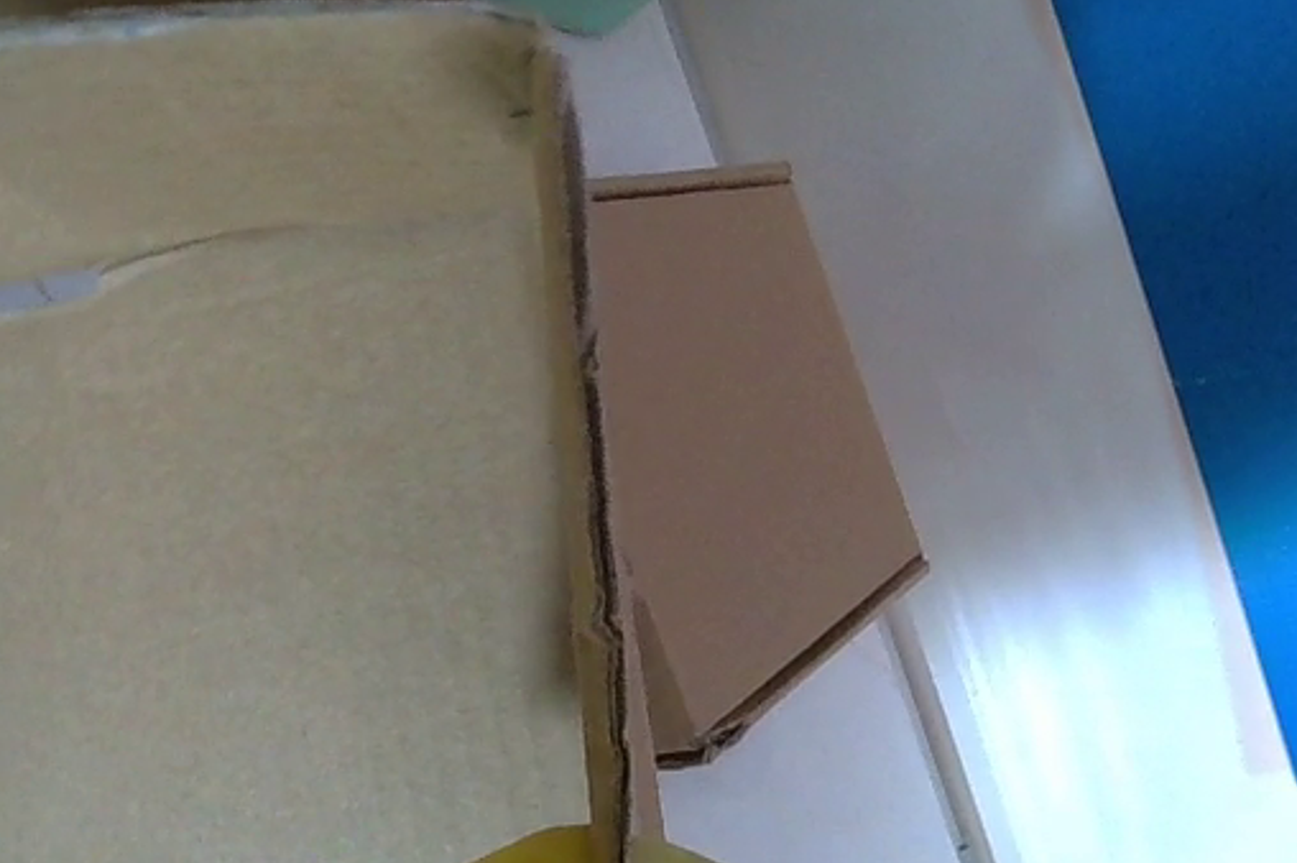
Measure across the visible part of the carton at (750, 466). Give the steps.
True size ≈ 15.3 cm
Edges: (691, 182), (794, 675)
Size in the image = √((794 - 691)² + (675 - 182)²) = 504 px
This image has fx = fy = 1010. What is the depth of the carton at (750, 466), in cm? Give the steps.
Depth = focal length · true size / size in the image = 1010 · 15.3 / 504 = 30.7 cm
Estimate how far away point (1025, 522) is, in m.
0.428
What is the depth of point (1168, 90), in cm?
35.1
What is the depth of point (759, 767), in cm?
35.8
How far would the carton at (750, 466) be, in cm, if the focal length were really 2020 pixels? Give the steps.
Depth = focal length · true size / size in the image = 2020 · 15.3 / 504 = 61.3 cm
